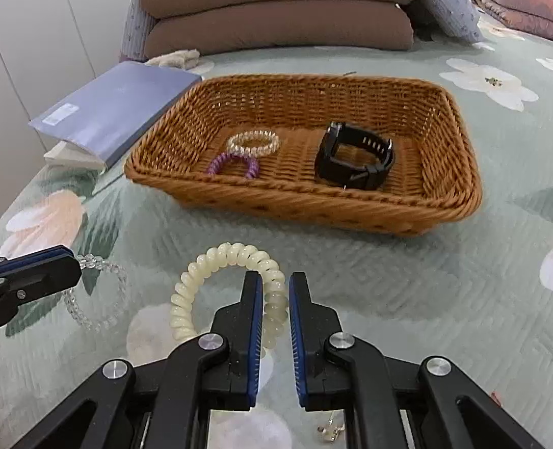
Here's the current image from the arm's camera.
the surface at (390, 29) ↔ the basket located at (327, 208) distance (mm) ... 513
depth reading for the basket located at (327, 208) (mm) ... 191
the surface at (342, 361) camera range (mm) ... 77
